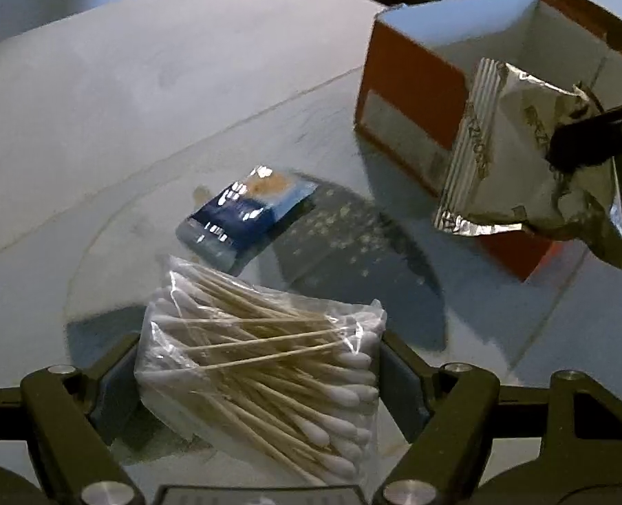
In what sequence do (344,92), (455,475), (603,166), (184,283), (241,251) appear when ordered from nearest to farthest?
1. (455,475)
2. (184,283)
3. (603,166)
4. (241,251)
5. (344,92)

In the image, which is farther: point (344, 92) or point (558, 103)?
point (344, 92)

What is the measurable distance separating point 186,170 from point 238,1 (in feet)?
1.063

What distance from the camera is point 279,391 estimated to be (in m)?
0.137

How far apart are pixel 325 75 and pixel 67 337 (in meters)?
0.358

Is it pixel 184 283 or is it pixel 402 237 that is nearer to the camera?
pixel 184 283

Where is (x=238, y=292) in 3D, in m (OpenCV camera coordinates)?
(-0.022, 0.012, 0.154)

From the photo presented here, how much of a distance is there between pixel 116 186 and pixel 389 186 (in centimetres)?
21.5

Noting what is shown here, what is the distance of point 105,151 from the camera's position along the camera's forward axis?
0.392 m

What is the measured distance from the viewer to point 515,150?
21.8 cm

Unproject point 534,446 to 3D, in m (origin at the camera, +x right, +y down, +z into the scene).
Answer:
(0.139, 0.120, 0.281)

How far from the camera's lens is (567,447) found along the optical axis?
6.9 centimetres

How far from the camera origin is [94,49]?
19.11 inches

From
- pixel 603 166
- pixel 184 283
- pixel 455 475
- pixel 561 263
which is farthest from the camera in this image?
pixel 561 263

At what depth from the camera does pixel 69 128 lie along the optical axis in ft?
1.326

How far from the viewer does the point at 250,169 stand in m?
0.402

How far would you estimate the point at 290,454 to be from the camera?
0.424ft

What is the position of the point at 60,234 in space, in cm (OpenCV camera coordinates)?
(-17.6, -1.1, 33.5)

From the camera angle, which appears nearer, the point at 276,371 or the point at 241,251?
the point at 276,371

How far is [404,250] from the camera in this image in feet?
1.222

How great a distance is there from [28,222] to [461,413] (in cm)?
34.4

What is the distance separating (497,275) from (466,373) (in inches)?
11.35

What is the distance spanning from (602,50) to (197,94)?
0.436m
